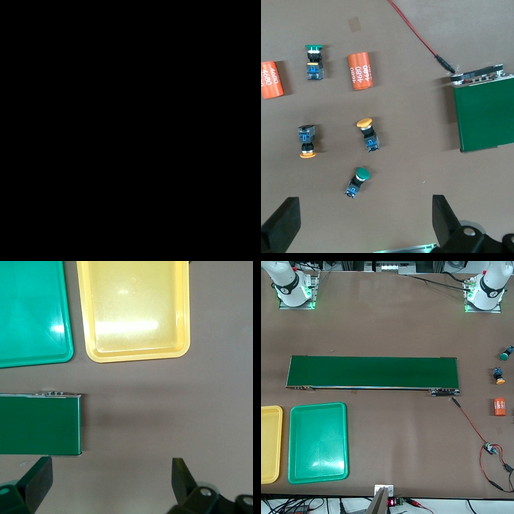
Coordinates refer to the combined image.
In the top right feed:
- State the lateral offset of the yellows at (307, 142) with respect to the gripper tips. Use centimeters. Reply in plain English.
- Measured left/right from the fingertips, the yellows at (307, 142) sits 17.4 cm to the left.
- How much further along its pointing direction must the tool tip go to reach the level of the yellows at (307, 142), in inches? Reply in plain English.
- Depth-wise, along the approach, the yellows at (307, 142) lies in front of the fingers by 15.1 in.
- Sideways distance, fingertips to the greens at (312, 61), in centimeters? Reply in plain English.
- The horizontal offset in the image from the tool tip to the greens at (312, 61) is 14.6 cm to the left.
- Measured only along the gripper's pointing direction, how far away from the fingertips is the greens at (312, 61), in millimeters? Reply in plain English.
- Measured along the approach axis, the fingertips are short of the greens at (312, 61) by 357 mm.
